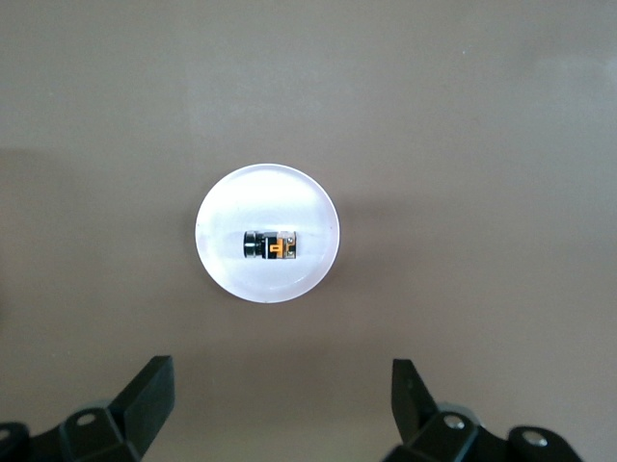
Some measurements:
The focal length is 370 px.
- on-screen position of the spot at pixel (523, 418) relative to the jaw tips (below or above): below
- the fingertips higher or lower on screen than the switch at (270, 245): lower
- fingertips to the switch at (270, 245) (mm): 312
